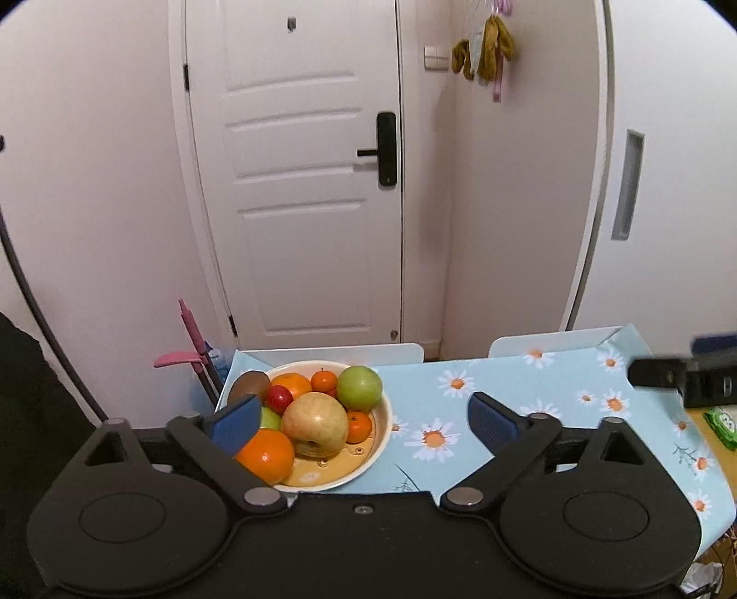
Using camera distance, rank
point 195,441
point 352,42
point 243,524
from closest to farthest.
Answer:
point 243,524 < point 195,441 < point 352,42

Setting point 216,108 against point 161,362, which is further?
point 216,108

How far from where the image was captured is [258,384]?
38.9cm

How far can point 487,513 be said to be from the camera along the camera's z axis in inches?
2.26

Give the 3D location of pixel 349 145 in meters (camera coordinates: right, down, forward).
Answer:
(-0.052, -0.610, 1.102)

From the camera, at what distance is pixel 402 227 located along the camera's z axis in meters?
1.280

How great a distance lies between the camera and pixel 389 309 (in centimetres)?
148.6

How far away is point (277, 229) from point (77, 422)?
3.329 feet

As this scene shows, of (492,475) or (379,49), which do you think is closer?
(492,475)

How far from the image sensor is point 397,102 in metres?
1.017

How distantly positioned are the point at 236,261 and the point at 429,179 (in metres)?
0.822

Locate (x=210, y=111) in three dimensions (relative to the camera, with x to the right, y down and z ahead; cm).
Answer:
(-55.8, -75.3, 98.7)

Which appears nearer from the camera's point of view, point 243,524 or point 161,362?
point 243,524

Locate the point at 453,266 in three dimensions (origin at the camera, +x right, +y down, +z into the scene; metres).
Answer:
(0.350, -0.204, 1.300)

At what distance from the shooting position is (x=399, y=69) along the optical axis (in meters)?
0.949

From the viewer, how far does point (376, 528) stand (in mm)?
53

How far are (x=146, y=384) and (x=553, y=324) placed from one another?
1071 millimetres

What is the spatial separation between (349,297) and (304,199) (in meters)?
0.456

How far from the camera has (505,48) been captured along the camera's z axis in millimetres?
508

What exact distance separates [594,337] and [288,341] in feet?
4.279

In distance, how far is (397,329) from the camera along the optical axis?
1.549 m

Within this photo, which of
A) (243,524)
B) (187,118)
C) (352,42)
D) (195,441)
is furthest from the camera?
(187,118)

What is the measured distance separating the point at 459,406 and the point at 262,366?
0.925ft
